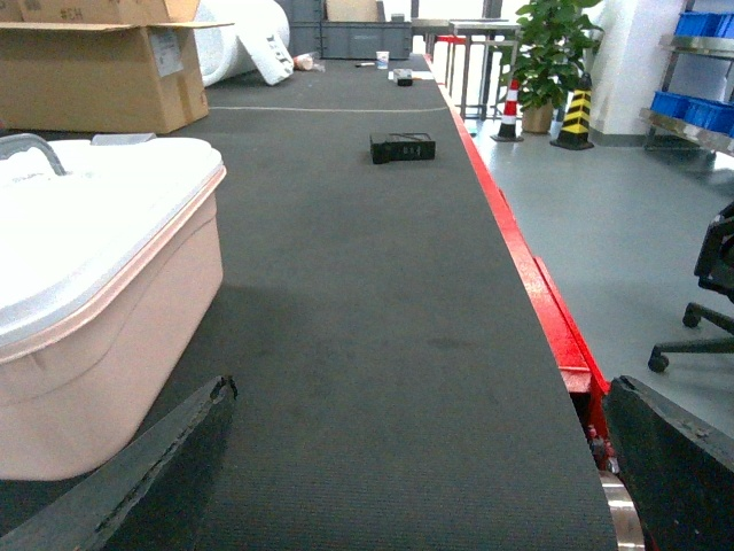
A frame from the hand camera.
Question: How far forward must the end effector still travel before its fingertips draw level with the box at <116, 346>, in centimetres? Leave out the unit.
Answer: 16.0

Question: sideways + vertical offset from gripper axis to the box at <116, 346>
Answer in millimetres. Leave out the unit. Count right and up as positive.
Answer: (-182, -114)

